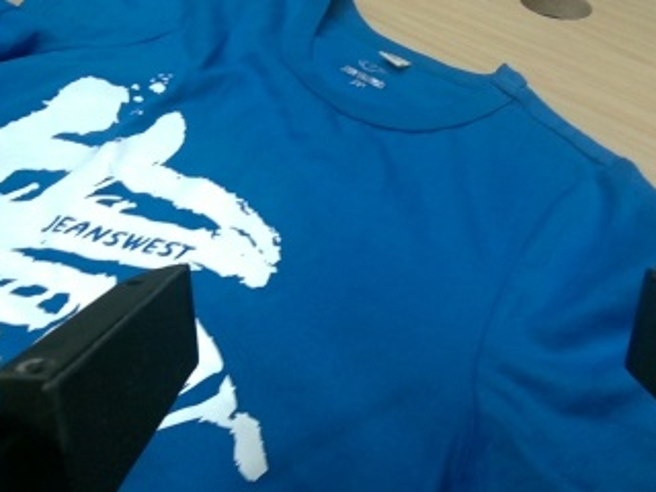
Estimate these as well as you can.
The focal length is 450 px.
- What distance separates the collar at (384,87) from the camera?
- Approx. 23.1 centimeters.
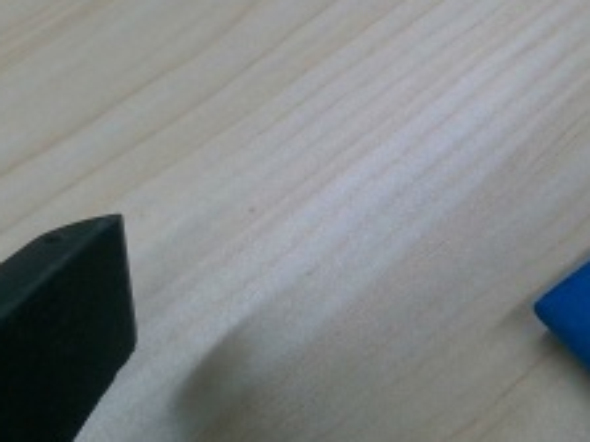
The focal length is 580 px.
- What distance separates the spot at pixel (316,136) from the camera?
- Approx. 12.8 centimeters.
